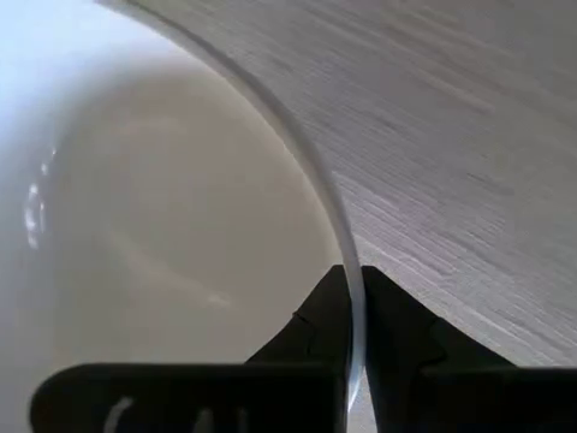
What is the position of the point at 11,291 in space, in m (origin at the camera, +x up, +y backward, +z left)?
(-0.028, -0.156, 0.104)

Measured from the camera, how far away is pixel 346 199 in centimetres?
16.9

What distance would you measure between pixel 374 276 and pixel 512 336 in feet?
0.307

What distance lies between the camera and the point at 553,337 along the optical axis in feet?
0.466

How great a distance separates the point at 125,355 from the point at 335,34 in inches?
5.91

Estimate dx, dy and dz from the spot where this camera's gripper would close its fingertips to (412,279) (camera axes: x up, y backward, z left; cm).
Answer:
(-0.7, -5.6, -3.3)

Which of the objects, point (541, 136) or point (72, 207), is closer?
point (541, 136)

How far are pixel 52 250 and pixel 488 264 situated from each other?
0.566ft

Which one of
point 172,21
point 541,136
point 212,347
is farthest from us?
point 172,21

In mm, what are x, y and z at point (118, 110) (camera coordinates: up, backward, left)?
(37, -142, 59)

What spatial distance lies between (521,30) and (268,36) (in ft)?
0.322

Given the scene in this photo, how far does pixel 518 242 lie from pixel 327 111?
9.2cm

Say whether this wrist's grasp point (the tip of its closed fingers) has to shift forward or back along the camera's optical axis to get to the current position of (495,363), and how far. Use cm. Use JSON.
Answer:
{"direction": "back", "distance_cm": 5.3}

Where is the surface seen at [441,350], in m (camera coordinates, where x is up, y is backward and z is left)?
(-0.021, -0.060, -0.024)

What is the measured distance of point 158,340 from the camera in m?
0.156

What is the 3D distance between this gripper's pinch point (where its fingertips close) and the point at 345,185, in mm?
69

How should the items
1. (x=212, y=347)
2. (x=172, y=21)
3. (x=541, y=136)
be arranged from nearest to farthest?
(x=541, y=136) < (x=212, y=347) < (x=172, y=21)

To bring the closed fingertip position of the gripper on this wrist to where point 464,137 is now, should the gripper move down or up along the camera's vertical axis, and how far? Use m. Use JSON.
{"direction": "up", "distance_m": 0.050}

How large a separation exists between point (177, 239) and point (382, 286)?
0.309 feet

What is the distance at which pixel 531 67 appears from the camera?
0.125 metres

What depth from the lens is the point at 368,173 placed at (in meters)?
0.162

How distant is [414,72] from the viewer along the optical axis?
14.3 cm

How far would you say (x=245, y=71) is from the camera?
17.7 cm

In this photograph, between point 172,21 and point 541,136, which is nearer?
point 541,136

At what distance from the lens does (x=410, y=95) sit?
146 mm

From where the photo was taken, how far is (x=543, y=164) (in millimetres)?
130

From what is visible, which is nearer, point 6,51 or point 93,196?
point 6,51
